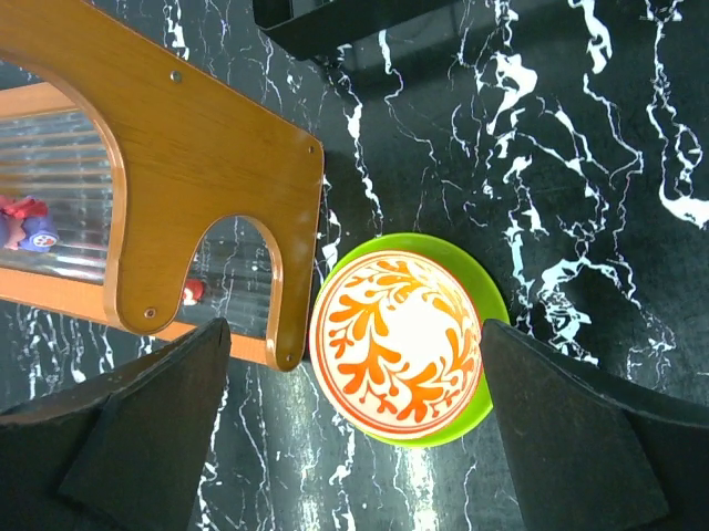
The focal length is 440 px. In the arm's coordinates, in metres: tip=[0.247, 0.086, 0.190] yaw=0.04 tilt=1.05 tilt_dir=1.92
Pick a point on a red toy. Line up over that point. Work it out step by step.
Red toy: pixel (194, 290)
Spot straight below the gripper: (462, 320)
Offset right in the image ~ -0.237 m
Offset up in the image ~ 0.027 m
Image right, in the arm's axes = (cos(yaw), sin(yaw)) = (cos(0.04), sin(0.04)) = (0.999, 0.040)
Image up, in the arm's axes = (-sin(yaw), cos(yaw)) = (-0.040, 0.999)
Move = offset right * image right + offset up * image up = -0.237 * (0.999, 0.040) + 0.027 * (-0.040, 0.999) = (-0.238, 0.017) m
New position = tip + move = (0.247, 0.086) + (-0.238, 0.017) = (0.009, 0.103) m
Distance to move = sqrt((-0.238)**2 + 0.017**2) = 0.239 m
Lined up already (within 0.02 m)? 0.239 >= 0.02, so no
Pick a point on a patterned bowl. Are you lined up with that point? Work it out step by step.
Patterned bowl: pixel (398, 344)
Spot straight below the gripper: (462, 320)
Offset right in the image ~ -0.051 m
Offset up in the image ~ -0.017 m
Image right, in the arm's axes = (cos(yaw), sin(yaw)) = (cos(0.04), sin(0.04)) = (0.999, 0.040)
Image up, in the arm's axes = (-sin(yaw), cos(yaw)) = (-0.040, 0.999)
Move = offset right * image right + offset up * image up = -0.051 * (0.999, 0.040) + (-0.017) * (-0.040, 0.999) = (-0.050, -0.019) m
New position = tip + move = (0.247, 0.086) + (-0.050, -0.019) = (0.197, 0.067) m
Distance to move = sqrt((-0.050)**2 + (-0.019)**2) = 0.053 m
Lined up (within 0.02 m)? 0.053 >= 0.02, so no
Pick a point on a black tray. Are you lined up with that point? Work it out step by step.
Black tray: pixel (355, 22)
Spot straight below the gripper: (462, 320)
Offset right in the image ~ -0.067 m
Offset up in the image ~ 0.217 m
Image right, in the arm's axes = (cos(yaw), sin(yaw)) = (cos(0.04), sin(0.04)) = (0.999, 0.040)
Image up, in the arm's axes = (-sin(yaw), cos(yaw)) = (-0.040, 0.999)
Move = offset right * image right + offset up * image up = -0.067 * (0.999, 0.040) + 0.217 * (-0.040, 0.999) = (-0.076, 0.214) m
New position = tip + move = (0.247, 0.086) + (-0.076, 0.214) = (0.171, 0.300) m
Distance to move = sqrt((-0.076)**2 + 0.214**2) = 0.227 m
Lined up (within 0.02 m)? 0.227 >= 0.02, so no
